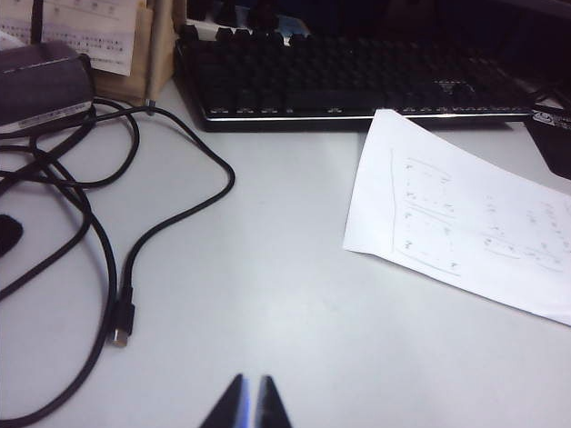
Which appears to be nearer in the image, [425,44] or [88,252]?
[88,252]

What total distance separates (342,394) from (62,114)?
27.4cm

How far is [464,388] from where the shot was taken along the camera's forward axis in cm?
23.7

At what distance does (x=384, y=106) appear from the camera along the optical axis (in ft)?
1.426

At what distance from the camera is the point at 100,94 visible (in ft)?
1.177

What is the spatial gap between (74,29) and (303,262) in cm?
23.7

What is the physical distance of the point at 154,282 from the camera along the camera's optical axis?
0.242 metres

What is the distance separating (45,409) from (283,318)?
0.402ft

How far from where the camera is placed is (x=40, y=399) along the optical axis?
0.184 meters

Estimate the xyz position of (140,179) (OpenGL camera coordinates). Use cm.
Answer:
(-10.5, 2.5, -30.3)

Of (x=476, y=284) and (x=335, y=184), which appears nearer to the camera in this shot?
(x=476, y=284)

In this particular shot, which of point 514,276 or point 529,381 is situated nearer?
point 529,381

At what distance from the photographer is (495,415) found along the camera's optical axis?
0.750ft

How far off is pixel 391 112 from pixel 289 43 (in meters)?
0.139

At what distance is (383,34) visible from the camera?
561 millimetres

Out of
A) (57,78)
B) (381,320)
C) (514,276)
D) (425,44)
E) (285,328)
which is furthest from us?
(425,44)

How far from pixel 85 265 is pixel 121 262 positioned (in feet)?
0.061

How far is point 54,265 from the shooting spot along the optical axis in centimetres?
23.4

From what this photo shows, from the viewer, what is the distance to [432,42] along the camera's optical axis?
1.832 feet

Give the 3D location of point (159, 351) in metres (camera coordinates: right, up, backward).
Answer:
(-0.064, -0.070, -0.212)

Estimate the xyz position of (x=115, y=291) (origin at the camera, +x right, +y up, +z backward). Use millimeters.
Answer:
(-93, -42, -227)

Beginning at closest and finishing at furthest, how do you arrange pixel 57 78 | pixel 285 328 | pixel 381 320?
1. pixel 285 328
2. pixel 381 320
3. pixel 57 78

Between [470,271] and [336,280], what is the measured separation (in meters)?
0.114
